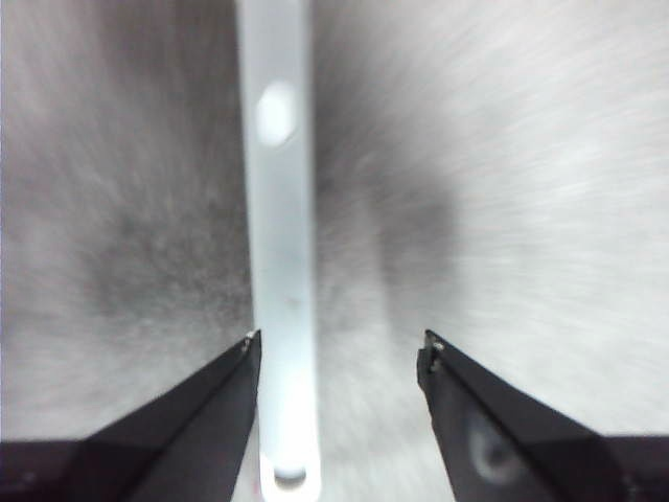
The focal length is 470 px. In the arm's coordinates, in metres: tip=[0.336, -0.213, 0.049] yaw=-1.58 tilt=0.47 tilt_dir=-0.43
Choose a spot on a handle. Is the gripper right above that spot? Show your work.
Handle: pixel (280, 261)
Going straight down, the gripper lands at: (321, 346)
Error right in the picture ≈ -0.015 m
Error up in the picture ≈ 0.029 m
Picture right, in the arm's axes = (cos(yaw), sin(yaw)) = (cos(-1.58), sin(-1.58)) = (-0.009, -1.000)
Picture up, in the arm's axes = (-sin(yaw), cos(yaw)) = (1.000, -0.009)
Move = error right * picture right + error up * picture up = -0.015 * (-0.009, -1.000) + 0.029 * (1.000, -0.009) = (0.029, 0.015) m
Goal = tip + move = (0.336, -0.213) + (0.029, 0.015) = (0.365, -0.198) m
Distance to move = sqrt(0.029^2 + 0.015^2) = 0.033 m
Lined up (within 0.02 m)? 0.033 >= 0.02, so no
